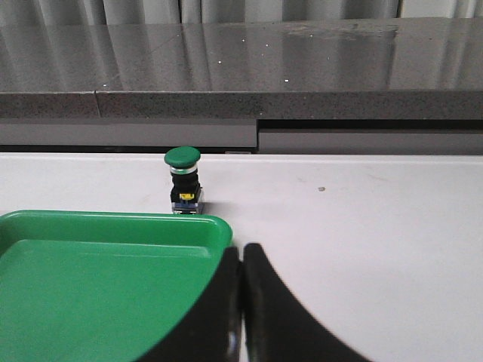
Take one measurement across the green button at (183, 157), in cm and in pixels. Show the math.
True size ≈ 3.7 cm
Edge pixels: (164, 157), (200, 157)
Apparent size = 200 - 164 = 36 px
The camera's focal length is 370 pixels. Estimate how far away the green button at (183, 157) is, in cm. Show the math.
Depth = focal length * true size / apparent size = 370 * 3.7 / 36 = 38.0 cm
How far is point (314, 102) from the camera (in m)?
0.495
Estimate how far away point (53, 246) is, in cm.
39.0
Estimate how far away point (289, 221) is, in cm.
41.3
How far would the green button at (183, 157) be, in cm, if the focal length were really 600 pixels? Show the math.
Depth = focal length * true size / apparent size = 600 * 3.7 / 36 = 61.7 cm
